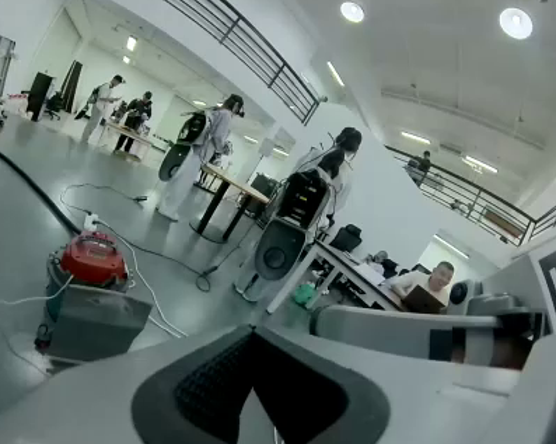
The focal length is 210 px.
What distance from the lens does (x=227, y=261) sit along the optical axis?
2203 mm

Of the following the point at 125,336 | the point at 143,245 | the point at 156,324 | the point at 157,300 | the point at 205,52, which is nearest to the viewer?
the point at 125,336

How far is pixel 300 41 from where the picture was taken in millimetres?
4889

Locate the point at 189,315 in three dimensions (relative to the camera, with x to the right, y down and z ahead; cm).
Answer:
(-53.8, 58.9, 117.3)

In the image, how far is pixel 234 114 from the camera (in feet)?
7.32

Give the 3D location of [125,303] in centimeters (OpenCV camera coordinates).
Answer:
(-47.7, 26.1, 54.0)

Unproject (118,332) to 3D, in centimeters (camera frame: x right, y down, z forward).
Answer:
(-52.2, 37.4, 53.6)

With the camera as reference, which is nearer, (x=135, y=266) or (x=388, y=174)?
(x=135, y=266)

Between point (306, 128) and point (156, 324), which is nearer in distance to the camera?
point (156, 324)

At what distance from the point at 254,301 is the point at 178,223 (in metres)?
1.29

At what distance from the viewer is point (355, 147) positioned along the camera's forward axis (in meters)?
1.64

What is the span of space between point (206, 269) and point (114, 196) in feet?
4.26

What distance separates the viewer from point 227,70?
12.859 feet

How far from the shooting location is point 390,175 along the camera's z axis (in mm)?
4009

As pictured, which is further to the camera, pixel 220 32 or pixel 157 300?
pixel 220 32

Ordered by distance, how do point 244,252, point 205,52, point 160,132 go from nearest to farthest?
1. point 244,252
2. point 205,52
3. point 160,132

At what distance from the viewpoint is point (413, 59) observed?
178.52 inches

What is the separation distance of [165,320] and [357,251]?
379.4 cm

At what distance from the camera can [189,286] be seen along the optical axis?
1.43 metres

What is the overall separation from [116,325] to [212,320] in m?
0.81

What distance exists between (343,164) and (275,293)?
1.42 meters

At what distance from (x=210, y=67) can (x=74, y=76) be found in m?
5.07

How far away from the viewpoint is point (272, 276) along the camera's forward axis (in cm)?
165.1
